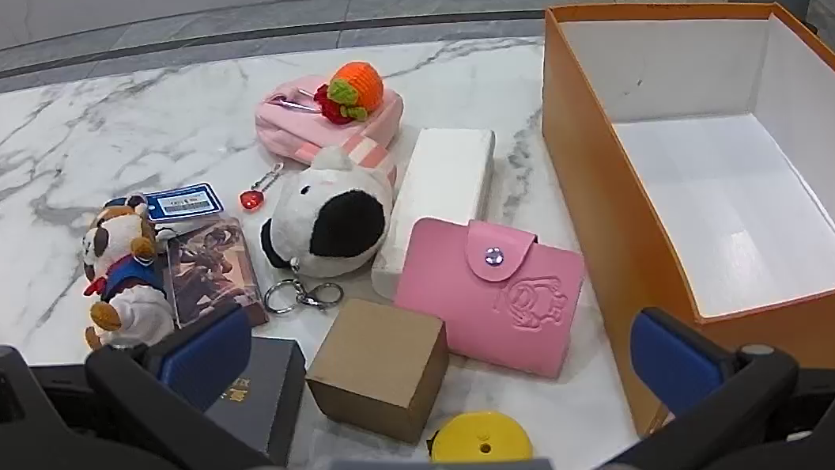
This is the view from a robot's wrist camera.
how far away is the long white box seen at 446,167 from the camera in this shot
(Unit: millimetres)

427 millimetres

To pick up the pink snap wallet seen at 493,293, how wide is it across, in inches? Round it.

4 inches

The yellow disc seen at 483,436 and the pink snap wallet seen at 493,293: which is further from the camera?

The pink snap wallet

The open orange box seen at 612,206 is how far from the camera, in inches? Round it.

12 inches

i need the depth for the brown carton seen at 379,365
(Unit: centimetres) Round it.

29 centimetres

